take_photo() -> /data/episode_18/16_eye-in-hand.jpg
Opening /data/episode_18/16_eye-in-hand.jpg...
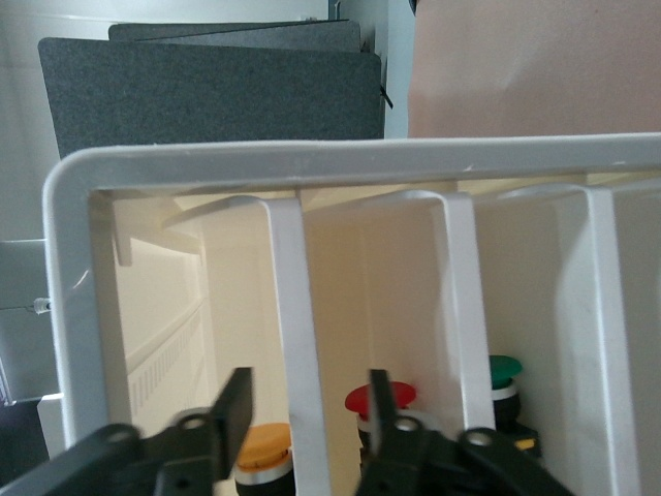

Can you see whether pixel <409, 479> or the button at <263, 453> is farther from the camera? The button at <263, 453>
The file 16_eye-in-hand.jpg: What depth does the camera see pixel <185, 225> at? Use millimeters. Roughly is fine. Approximately 187mm
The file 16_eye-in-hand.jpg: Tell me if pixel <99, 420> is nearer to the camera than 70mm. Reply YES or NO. NO
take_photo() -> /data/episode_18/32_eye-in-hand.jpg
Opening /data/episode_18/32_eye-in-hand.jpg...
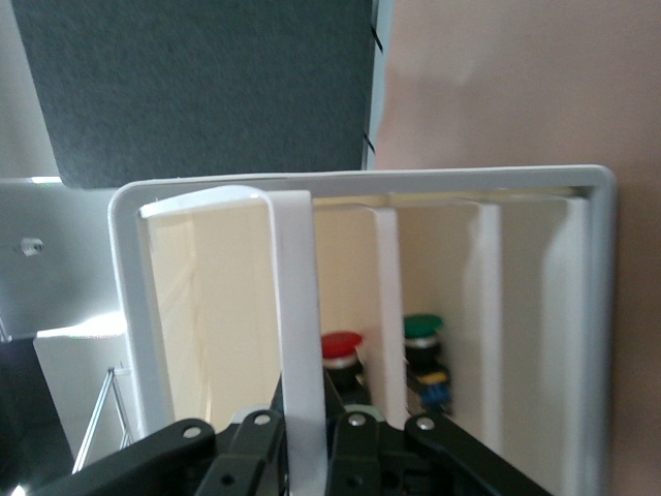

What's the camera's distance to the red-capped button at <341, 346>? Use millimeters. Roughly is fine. Approximately 293mm
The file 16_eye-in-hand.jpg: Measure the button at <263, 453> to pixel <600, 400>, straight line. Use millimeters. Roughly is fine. Approximately 149mm
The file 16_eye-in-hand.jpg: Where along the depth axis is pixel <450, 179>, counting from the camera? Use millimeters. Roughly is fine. Approximately 149mm
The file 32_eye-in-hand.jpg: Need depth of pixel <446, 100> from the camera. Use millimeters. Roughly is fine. Approximately 437mm
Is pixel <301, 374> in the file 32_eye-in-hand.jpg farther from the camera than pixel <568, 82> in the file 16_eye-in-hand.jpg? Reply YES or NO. NO
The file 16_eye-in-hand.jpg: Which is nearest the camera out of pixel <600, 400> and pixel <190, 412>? Pixel <190, 412>
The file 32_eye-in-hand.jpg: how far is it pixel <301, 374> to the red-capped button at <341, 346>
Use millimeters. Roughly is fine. Approximately 174mm
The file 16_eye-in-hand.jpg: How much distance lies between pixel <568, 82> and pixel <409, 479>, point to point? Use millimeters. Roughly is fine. Approximately 306mm
